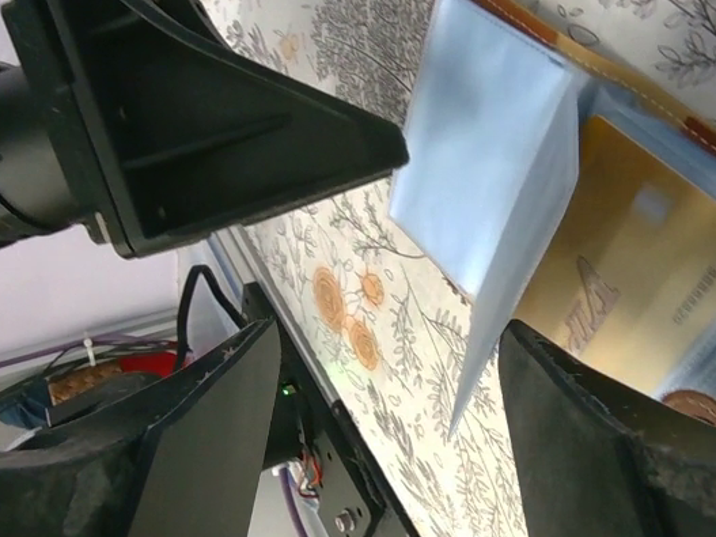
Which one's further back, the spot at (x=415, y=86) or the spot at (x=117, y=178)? The spot at (x=415, y=86)
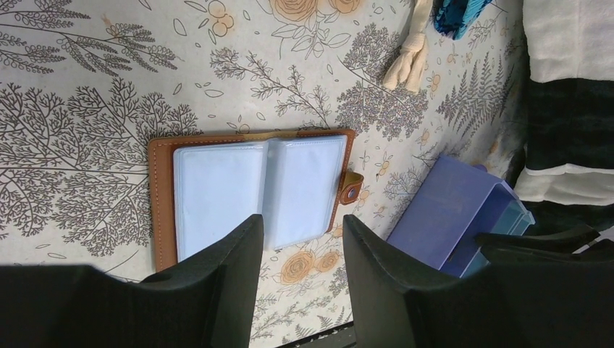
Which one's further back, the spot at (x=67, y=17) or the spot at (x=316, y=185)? The spot at (x=316, y=185)
